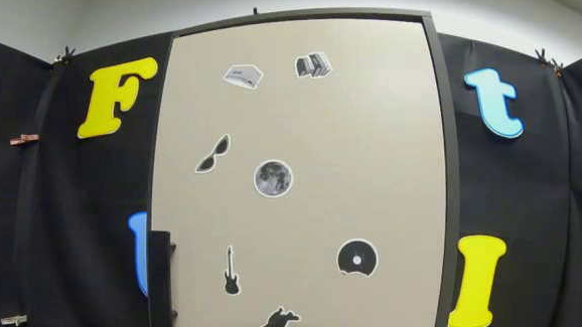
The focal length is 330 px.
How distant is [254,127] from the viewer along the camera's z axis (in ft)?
1.174

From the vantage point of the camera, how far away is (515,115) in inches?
29.81

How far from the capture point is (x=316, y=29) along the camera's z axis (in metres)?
0.374

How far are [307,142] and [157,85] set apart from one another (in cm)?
73.2

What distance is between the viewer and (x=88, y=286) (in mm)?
774

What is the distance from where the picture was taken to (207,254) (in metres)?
0.334

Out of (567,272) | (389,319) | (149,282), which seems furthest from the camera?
(567,272)

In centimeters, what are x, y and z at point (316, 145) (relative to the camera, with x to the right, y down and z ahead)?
(2.5, -2.2, 33.2)

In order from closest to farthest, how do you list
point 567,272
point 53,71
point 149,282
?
1. point 149,282
2. point 567,272
3. point 53,71

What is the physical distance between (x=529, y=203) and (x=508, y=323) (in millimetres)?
357

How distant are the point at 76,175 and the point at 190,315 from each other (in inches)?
31.23

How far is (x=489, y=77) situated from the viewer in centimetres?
79.6

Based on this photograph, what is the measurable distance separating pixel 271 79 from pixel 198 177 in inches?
5.92

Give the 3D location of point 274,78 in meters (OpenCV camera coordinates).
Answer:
(-0.018, -0.113, 0.368)

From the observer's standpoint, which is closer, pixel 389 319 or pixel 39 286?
pixel 389 319

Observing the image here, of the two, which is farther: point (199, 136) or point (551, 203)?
point (551, 203)

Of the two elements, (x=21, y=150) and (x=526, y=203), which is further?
(x=21, y=150)

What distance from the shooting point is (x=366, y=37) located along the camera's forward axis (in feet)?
1.161

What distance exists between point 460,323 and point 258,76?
74.7 centimetres

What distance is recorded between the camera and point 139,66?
3.033 ft

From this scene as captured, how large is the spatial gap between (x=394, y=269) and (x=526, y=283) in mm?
651

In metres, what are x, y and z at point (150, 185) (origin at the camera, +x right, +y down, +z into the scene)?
(-0.170, 0.023, 0.378)

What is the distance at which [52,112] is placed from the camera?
930 mm
